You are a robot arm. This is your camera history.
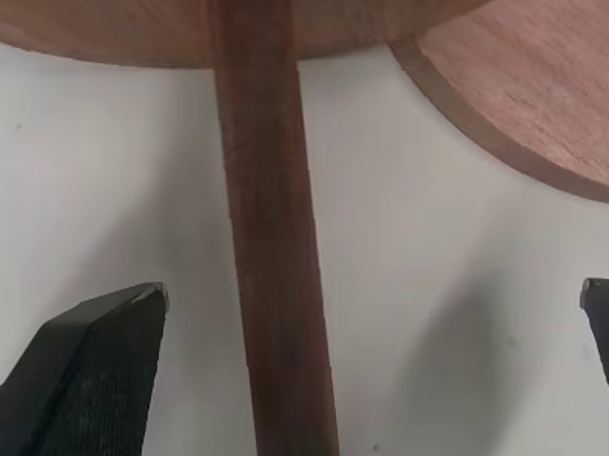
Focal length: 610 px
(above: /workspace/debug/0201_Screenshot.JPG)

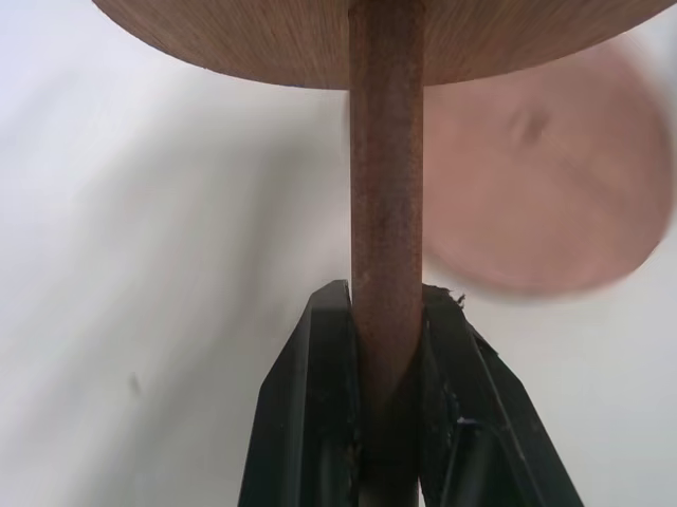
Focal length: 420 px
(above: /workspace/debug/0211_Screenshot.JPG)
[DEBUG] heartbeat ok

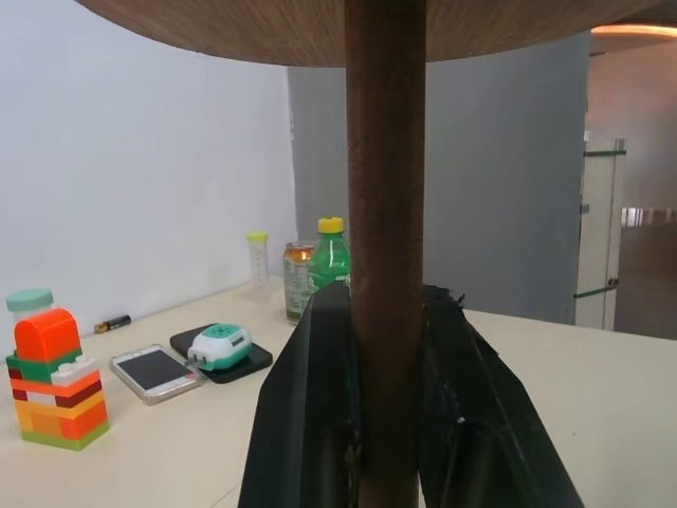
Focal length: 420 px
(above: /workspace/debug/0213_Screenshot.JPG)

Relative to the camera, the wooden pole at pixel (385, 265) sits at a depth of 6.7 cm.
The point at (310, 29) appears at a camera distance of 8.5 cm.
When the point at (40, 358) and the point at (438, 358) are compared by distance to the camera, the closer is the point at (438, 358).
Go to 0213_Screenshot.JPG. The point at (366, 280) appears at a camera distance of 6.8 cm.
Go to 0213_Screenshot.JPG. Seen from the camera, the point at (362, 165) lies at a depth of 6.7 cm.
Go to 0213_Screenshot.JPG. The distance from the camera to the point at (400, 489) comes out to 7.3 cm.
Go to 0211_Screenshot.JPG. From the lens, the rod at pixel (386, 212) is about 7.1 cm away.
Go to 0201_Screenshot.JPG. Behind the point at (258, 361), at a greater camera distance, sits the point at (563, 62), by 3.7 cm.
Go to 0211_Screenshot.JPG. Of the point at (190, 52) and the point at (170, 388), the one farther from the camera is the point at (170, 388).
